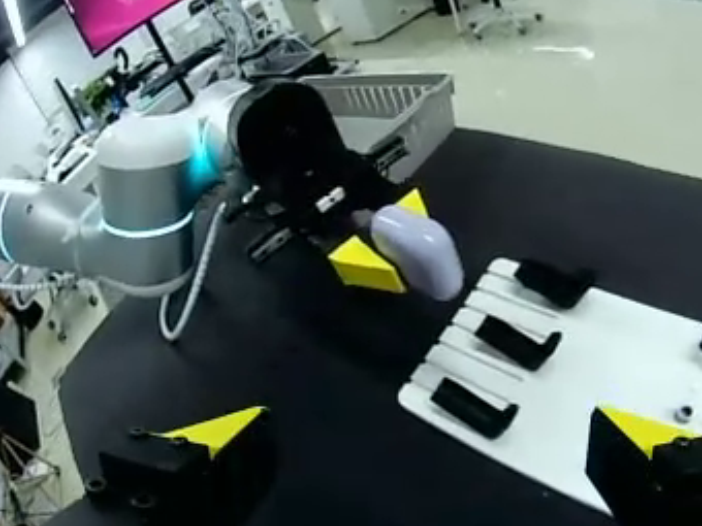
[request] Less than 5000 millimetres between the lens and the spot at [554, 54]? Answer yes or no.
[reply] yes
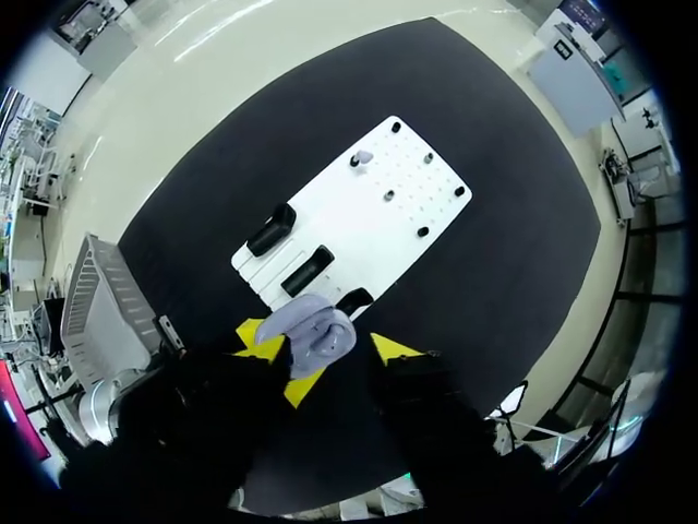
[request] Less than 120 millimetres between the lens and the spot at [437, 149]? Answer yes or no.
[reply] no
